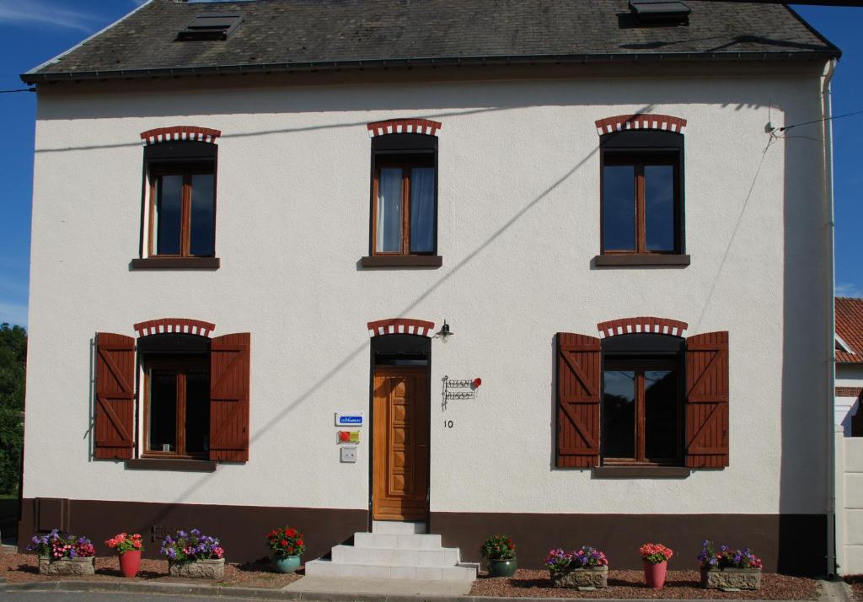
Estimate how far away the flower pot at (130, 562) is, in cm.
1043.0
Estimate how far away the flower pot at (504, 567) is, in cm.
1039.8
